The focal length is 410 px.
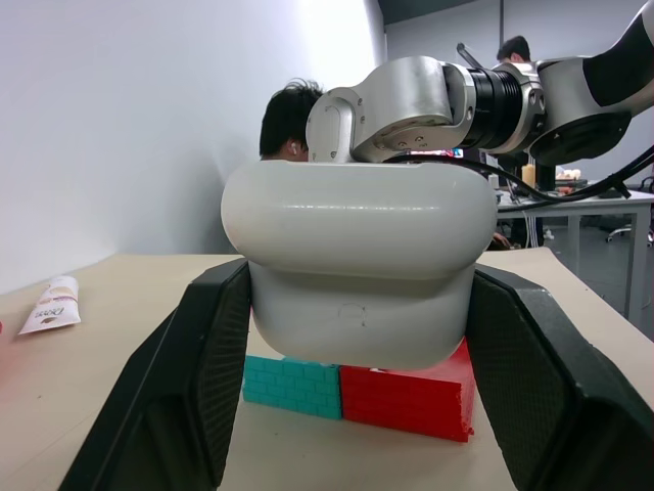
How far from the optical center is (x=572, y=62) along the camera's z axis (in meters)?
0.296

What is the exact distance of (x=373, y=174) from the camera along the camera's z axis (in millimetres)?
79

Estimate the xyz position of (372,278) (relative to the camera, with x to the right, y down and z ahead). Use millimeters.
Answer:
(10, 6, 85)

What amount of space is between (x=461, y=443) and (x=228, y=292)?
0.218 meters

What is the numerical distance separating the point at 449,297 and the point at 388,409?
0.627 feet

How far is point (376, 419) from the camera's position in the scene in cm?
25.8

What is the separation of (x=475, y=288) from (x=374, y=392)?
18.5 centimetres

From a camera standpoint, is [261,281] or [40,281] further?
[40,281]

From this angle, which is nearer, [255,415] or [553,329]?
[553,329]

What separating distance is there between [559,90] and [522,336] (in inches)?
11.91

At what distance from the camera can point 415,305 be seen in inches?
3.32

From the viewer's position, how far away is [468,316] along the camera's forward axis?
91mm

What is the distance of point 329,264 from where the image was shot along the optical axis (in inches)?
3.13

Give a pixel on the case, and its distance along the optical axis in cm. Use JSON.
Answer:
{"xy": [358, 266], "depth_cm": 7.9}

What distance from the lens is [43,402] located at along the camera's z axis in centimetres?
31.7

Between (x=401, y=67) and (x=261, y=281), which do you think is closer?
(x=261, y=281)

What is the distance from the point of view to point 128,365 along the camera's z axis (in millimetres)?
64

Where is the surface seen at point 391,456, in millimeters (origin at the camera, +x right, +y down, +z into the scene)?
(39, 121, 233)
